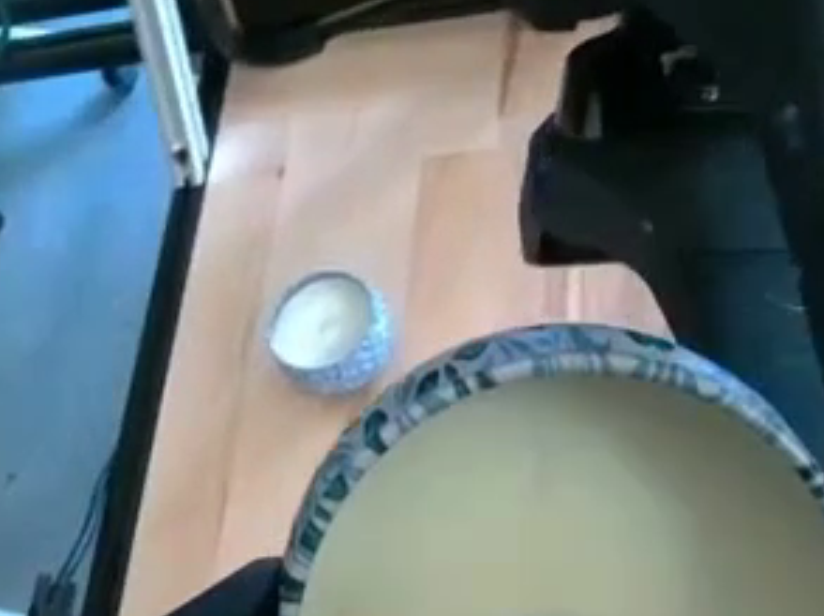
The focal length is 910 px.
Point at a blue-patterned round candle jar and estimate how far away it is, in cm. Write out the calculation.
Location: (333, 330)
Endpoints: (289, 376), (375, 291)
Apparent size = √((375 − 289)² + (376 − 291)²) = 121 px
Real size ≈ 6.3 cm
Depth = focal length × real size ÷ apparent size = 910 × 6.3 ÷ 121 = 47.4 cm
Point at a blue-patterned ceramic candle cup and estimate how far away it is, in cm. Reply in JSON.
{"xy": [575, 594], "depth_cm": 9.4}
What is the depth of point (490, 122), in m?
0.530
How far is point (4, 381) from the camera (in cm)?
167.6
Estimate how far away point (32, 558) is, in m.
1.527
